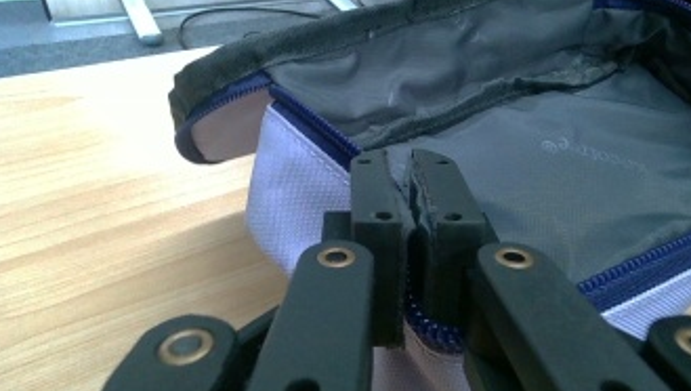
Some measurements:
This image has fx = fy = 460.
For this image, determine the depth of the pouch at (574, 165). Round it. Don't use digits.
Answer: seven inches
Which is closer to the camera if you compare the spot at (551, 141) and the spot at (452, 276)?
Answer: the spot at (452, 276)
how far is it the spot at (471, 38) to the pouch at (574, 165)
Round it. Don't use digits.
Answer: three inches
